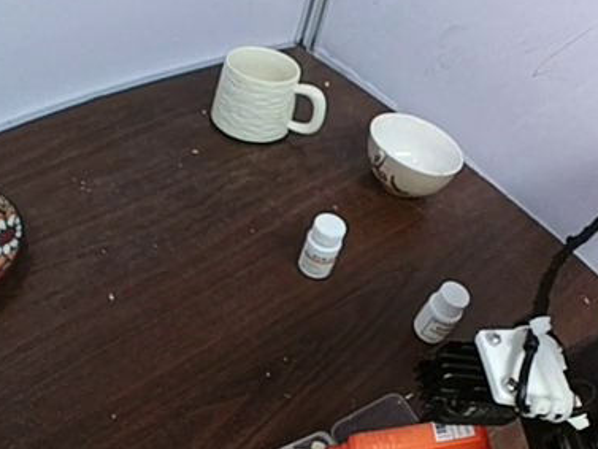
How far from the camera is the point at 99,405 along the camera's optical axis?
36.8cm

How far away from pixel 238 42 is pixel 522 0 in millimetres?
433

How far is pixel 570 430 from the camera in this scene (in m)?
0.232

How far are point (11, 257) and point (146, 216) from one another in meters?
0.143

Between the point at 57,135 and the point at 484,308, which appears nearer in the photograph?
the point at 484,308

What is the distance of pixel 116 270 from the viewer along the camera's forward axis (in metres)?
0.463

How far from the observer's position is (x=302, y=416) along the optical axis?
0.404 m

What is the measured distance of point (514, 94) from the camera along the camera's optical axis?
0.709m

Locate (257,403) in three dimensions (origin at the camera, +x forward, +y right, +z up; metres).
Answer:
(0.404, -0.033, -0.141)

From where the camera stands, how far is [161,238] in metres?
0.503

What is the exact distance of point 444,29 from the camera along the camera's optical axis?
0.750 meters

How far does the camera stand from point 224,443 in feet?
1.223

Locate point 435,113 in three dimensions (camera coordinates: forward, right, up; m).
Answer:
(0.818, 0.214, 0.178)

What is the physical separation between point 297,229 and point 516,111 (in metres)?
0.392

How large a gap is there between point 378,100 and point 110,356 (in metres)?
0.566

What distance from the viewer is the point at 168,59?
738 millimetres

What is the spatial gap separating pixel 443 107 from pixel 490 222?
237mm

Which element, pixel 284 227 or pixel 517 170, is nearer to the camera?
pixel 284 227

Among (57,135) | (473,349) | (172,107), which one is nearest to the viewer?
(473,349)

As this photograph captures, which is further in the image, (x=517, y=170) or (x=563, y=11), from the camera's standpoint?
(x=517, y=170)

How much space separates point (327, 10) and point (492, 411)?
811 millimetres

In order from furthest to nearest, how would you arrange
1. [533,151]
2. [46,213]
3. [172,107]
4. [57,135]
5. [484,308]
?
1. [533,151]
2. [172,107]
3. [57,135]
4. [484,308]
5. [46,213]

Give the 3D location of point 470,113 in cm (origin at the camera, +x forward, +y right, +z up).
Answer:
(77.4, 25.8, 17.2)
